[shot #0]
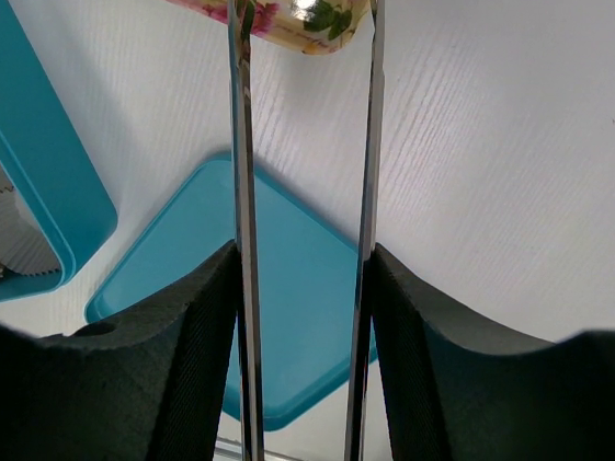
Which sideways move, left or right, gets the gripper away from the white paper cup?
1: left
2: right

2: right

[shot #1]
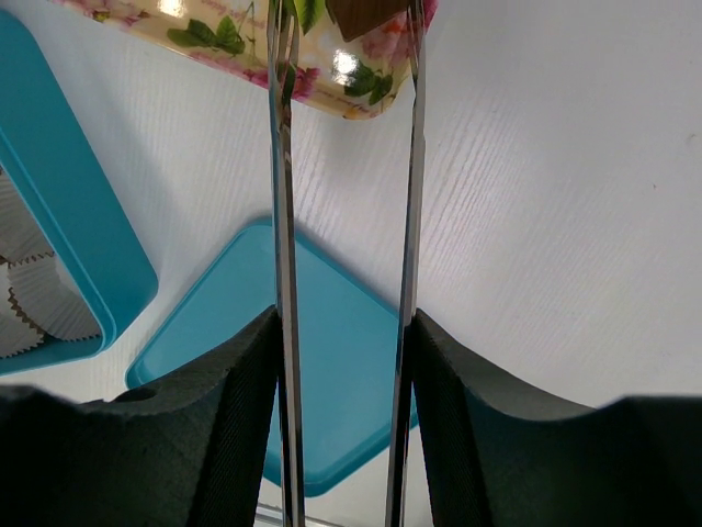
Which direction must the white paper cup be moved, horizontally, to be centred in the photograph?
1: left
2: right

2: right

